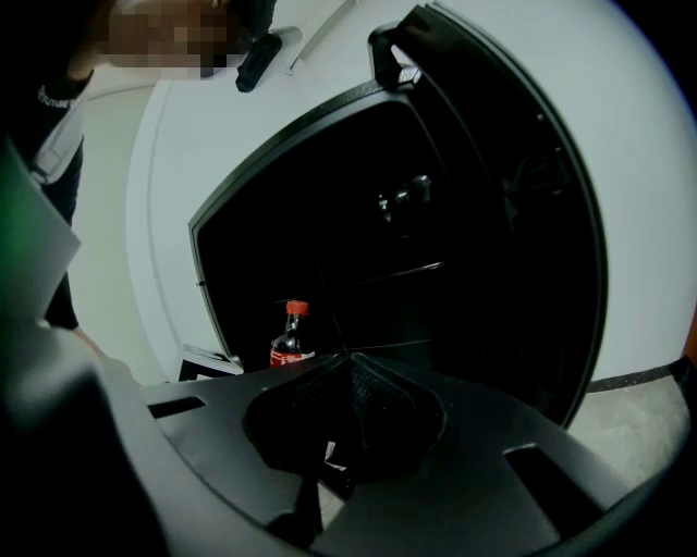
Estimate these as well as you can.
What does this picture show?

A wide-angle view past a dark gripper shows a bottle with a red cap inside a large, dark, open compartment, with a person partly visible at the upper left.

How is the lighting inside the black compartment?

Very dark, with few details visible

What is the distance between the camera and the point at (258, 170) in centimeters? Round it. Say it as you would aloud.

fourteen centimetres

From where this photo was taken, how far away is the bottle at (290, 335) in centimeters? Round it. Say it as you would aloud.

nineteen centimetres

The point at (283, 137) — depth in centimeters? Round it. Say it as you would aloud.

twelve centimetres

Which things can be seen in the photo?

Bottle, dark open compartment, gripper, person, pale wall

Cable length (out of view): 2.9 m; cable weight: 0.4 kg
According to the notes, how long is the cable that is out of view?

The cable is 2.9 m long.

